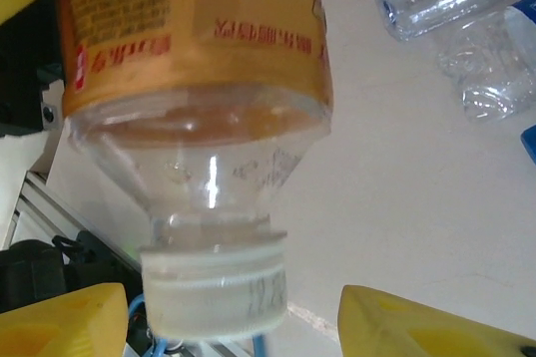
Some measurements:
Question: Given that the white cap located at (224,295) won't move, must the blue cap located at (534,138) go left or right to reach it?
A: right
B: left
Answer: B

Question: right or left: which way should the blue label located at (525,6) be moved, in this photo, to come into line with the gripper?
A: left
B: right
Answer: A

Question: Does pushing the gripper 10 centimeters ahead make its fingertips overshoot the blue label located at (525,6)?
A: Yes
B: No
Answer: B

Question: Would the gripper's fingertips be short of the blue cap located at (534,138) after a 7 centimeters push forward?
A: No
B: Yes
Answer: B

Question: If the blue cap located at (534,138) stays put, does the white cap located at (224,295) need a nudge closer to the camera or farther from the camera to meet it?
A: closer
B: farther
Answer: B

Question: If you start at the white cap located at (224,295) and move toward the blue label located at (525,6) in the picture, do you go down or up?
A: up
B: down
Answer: A

